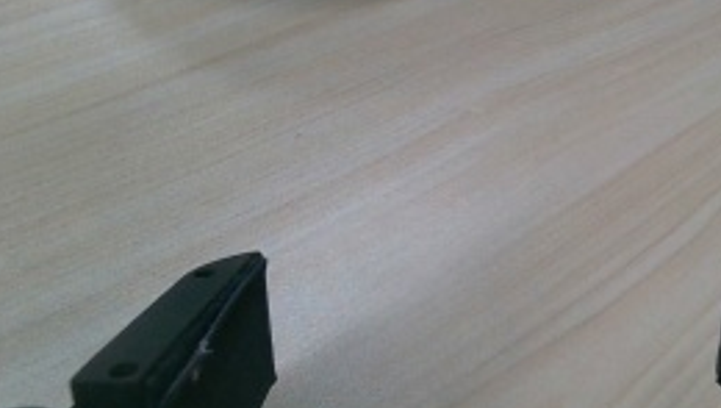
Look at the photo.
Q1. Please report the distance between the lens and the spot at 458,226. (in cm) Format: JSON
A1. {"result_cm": 15.3}

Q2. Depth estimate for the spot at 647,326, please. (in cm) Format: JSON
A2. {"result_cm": 14.6}

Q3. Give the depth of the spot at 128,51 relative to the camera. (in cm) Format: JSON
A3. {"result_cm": 16.5}

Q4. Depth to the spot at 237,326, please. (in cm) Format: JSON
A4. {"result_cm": 8.6}

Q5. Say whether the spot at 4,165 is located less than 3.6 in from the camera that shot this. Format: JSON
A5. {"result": false}

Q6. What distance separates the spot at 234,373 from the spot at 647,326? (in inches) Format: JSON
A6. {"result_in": 4.4}

